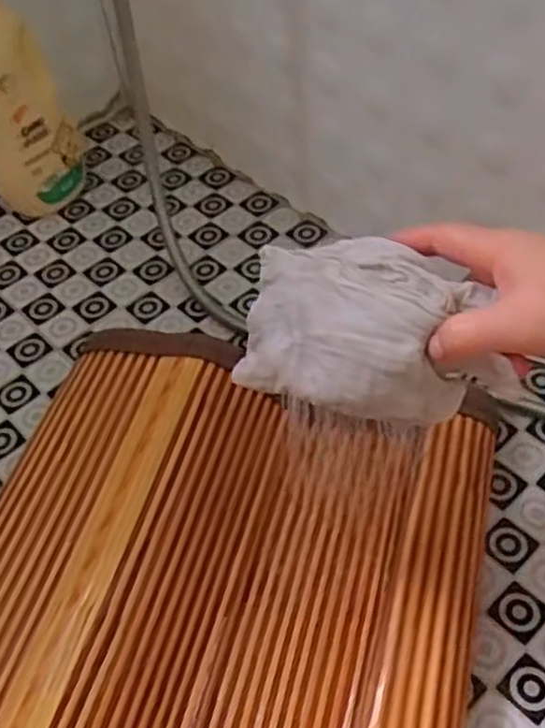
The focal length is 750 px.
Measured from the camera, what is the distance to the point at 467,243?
0.399m

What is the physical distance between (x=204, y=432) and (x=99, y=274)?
11.98 inches

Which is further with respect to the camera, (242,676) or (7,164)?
(7,164)

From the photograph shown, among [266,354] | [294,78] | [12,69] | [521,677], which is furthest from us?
[12,69]

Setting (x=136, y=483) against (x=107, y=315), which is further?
(x=107, y=315)

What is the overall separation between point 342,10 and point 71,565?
1.527ft

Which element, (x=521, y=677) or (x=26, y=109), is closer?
(x=521, y=677)

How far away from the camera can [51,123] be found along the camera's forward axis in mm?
821

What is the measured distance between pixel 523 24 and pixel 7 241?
0.587 metres

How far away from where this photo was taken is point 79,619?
1.579 ft

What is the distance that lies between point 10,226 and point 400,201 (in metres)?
0.452

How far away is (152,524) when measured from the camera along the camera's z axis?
523 millimetres

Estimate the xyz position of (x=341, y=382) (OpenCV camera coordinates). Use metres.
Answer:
(0.036, 0.010, 0.384)

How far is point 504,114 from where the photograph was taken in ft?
1.789

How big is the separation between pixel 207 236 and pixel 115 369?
0.256 meters

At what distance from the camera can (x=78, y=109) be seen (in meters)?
1.039

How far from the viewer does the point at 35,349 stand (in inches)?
28.96

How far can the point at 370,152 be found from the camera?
673 millimetres

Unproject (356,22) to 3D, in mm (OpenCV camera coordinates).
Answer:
(67, -268, 594)

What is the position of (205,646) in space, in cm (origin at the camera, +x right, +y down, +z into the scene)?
(-4.5, 19.0, 50.0)

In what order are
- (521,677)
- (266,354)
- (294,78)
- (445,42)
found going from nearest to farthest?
1. (266,354)
2. (521,677)
3. (445,42)
4. (294,78)

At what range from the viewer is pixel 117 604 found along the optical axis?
0.493 m

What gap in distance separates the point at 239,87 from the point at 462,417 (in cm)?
43.2
